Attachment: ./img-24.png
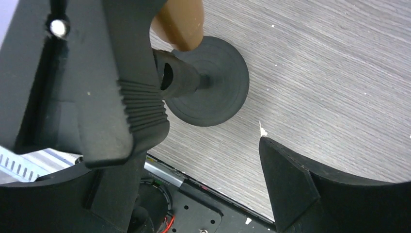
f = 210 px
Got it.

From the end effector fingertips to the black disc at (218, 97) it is 12 cm.
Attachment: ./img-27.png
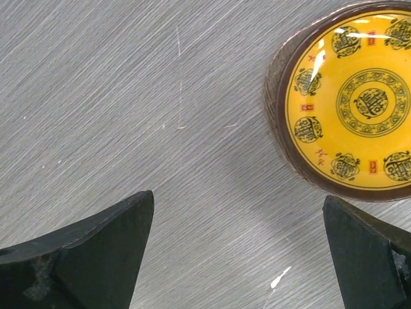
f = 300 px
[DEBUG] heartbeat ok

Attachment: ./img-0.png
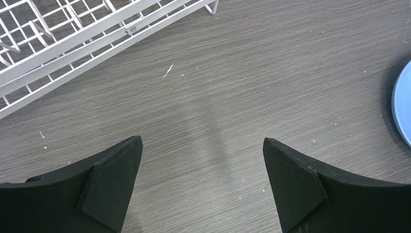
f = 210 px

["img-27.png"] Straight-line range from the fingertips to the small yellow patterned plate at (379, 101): 16 cm.
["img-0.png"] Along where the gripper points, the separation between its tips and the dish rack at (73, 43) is 9 cm.
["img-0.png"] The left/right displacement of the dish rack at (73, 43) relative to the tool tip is 12 cm left.
